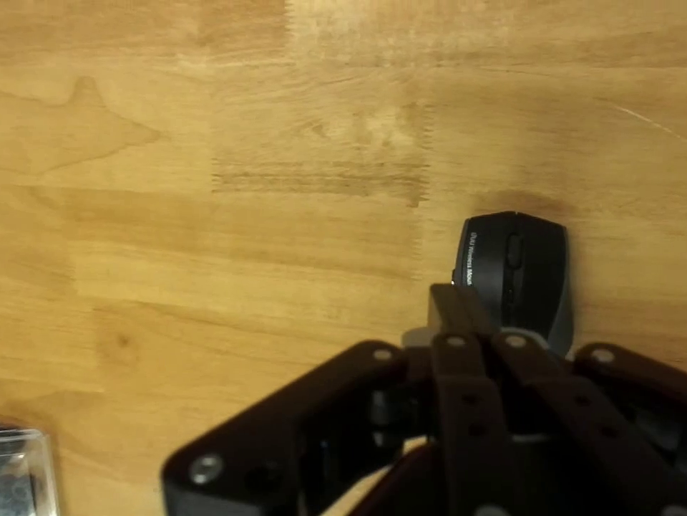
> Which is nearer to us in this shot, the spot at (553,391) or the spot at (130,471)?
the spot at (553,391)
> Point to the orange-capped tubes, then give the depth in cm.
orange-capped tubes not visible
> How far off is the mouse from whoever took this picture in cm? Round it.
27 cm
